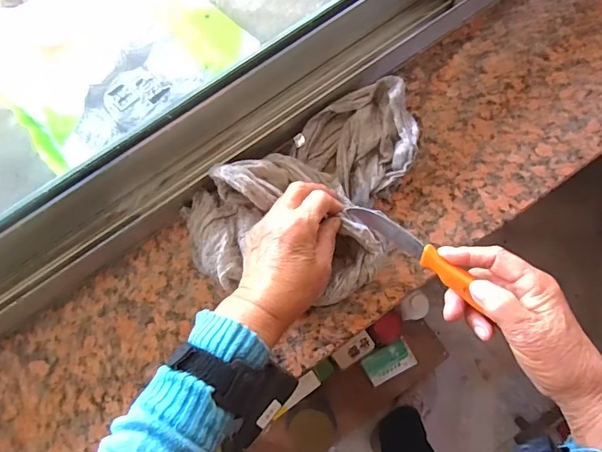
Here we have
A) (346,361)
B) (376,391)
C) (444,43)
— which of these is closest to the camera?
(444,43)

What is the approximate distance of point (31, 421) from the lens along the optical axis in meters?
0.436

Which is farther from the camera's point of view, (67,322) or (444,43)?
(444,43)

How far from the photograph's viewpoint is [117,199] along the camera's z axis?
458mm

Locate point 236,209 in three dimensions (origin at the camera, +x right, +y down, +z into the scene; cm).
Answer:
(-6.4, -1.7, 44.8)

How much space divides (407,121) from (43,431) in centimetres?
47.4

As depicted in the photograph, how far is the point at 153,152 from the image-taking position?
0.464 metres

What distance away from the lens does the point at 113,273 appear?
46.5cm

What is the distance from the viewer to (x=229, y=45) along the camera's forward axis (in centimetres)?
49.4

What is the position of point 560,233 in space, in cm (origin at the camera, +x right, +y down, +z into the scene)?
(72.2, 2.2, 124.1)

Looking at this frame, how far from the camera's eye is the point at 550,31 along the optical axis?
1.704ft

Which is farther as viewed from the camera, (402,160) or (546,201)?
(546,201)

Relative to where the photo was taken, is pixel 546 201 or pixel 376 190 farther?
pixel 546 201

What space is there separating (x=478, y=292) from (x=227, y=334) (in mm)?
199

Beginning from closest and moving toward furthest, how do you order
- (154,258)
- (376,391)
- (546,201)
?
(154,258) < (376,391) < (546,201)

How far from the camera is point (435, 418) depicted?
1.157 m

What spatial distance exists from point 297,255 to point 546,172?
0.302 meters

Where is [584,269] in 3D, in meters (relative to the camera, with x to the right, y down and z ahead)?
(0.776, 0.119, 1.221)

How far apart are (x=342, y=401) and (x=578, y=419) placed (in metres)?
0.775

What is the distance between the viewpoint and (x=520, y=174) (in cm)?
48.1

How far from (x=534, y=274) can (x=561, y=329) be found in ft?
0.145

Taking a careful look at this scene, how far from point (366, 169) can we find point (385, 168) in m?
0.023

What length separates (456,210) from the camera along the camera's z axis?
47.5 centimetres
